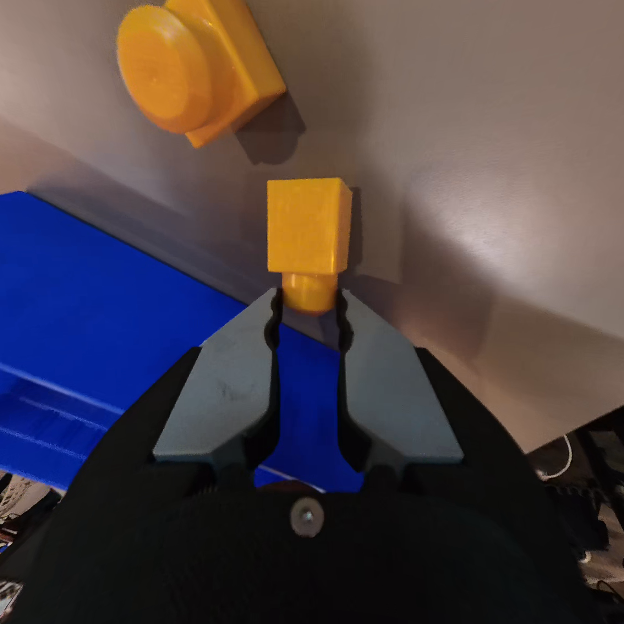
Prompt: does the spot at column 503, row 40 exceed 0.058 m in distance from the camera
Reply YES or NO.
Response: YES

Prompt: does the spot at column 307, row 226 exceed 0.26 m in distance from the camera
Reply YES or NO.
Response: NO

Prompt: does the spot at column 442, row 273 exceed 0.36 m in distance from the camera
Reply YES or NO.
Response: NO

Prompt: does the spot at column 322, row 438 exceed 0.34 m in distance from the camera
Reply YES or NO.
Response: NO

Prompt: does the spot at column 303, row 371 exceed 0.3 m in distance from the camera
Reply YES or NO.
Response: NO

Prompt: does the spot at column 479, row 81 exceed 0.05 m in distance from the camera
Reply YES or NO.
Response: YES

